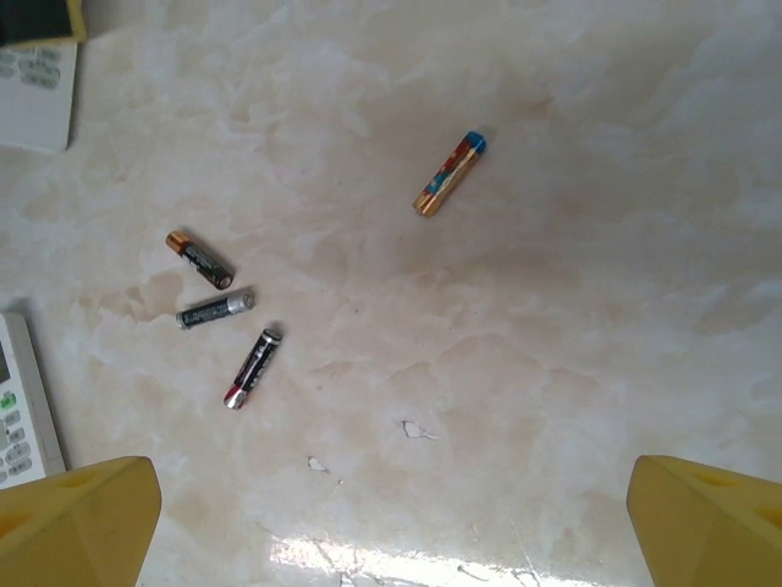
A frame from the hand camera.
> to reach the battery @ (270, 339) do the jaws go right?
No
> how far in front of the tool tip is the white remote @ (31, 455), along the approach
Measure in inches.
5.2
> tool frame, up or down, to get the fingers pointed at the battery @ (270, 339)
down
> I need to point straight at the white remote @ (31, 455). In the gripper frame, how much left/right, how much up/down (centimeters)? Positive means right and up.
[-20.1, -12.2]
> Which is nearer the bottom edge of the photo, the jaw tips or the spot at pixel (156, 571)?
The spot at pixel (156, 571)
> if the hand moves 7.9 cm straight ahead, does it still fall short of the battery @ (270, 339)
Yes
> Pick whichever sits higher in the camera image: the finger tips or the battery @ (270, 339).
The battery @ (270, 339)
